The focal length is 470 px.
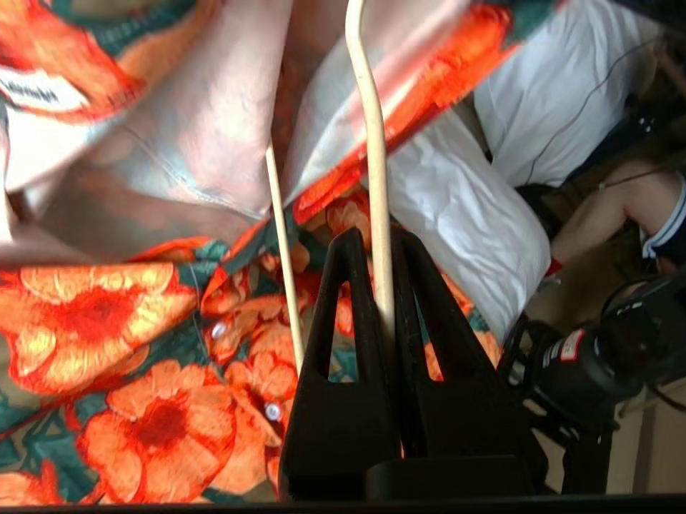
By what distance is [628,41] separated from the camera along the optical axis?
1239 millimetres

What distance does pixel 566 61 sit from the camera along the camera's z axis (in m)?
1.143

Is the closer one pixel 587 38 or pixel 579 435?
pixel 579 435

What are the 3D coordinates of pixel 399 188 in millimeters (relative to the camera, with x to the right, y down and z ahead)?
(68, -84, 572)

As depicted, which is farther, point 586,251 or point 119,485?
point 586,251

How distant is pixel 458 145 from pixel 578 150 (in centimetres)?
72.6

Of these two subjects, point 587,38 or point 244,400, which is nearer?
point 244,400

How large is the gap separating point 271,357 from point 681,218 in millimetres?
1280

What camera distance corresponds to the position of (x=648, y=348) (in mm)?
428

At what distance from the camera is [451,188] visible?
61.7 cm

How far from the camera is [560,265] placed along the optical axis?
1.487m

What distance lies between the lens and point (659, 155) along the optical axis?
1.244 m

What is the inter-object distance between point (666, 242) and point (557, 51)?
1.965 feet

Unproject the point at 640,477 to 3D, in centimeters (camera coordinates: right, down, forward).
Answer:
(101.1, 75.4, 157.0)

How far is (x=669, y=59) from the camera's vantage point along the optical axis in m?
0.873

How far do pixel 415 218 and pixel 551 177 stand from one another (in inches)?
34.74

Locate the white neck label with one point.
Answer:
[36, 89]

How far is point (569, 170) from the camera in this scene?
1.270m
